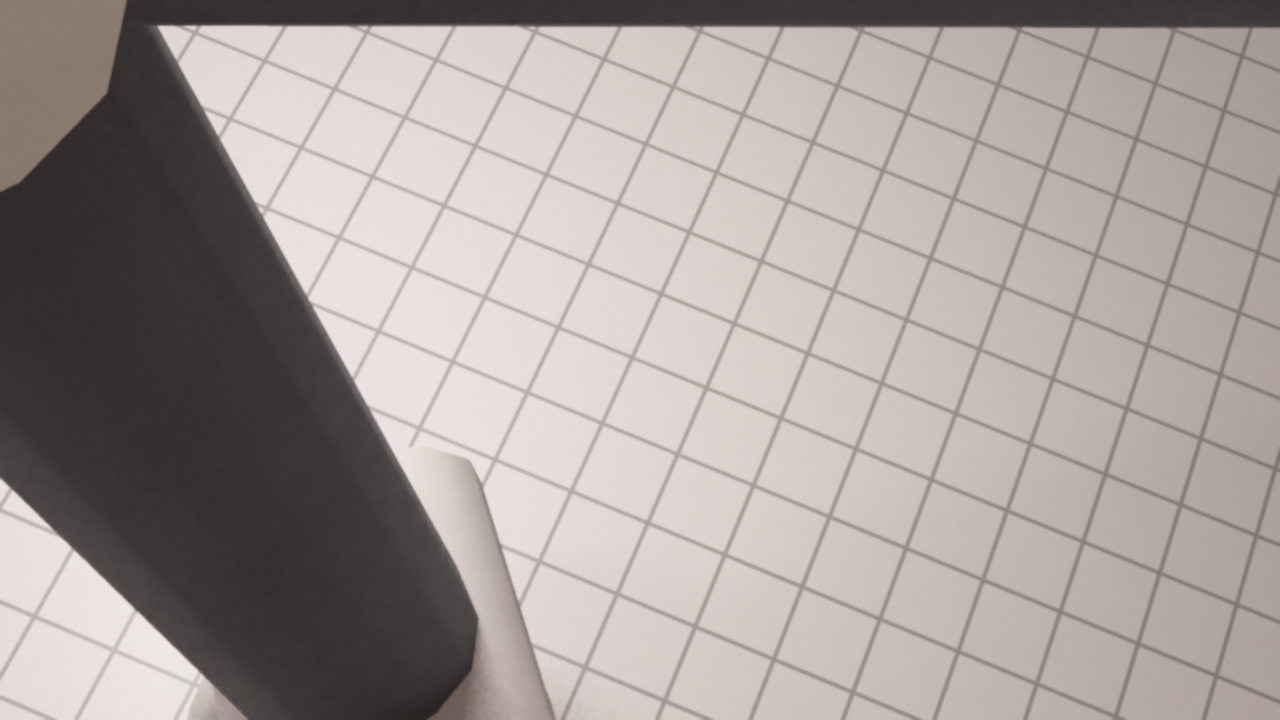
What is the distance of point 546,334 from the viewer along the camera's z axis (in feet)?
3.178

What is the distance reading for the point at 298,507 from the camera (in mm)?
538

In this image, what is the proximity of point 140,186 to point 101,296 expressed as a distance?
23 mm

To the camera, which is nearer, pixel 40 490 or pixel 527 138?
pixel 40 490

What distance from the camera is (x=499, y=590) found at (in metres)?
0.754

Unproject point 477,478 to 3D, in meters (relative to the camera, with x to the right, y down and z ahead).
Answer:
(-0.056, 0.041, 0.786)

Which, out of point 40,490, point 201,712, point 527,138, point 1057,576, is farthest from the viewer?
point 527,138

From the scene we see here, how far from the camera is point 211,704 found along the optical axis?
0.842 meters

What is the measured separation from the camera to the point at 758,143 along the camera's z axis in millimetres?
1025

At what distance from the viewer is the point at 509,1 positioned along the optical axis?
15.26 inches

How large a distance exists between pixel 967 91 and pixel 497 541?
0.386m

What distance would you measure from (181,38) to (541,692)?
407mm

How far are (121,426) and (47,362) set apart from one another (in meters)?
0.035

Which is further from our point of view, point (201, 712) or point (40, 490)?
point (201, 712)

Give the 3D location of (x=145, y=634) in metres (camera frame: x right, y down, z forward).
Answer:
(-0.193, 0.107, 0.888)

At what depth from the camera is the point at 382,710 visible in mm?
676

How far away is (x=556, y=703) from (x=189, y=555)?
0.384 m

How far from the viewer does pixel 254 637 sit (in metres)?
0.589

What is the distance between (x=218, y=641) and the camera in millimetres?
587

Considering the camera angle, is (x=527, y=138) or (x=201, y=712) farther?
(x=527, y=138)

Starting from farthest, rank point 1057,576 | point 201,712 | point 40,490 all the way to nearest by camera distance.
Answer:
point 1057,576 → point 201,712 → point 40,490

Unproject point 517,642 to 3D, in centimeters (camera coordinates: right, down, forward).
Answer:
(-4.0, 9.3, 74.7)

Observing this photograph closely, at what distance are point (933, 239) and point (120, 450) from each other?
0.599 m
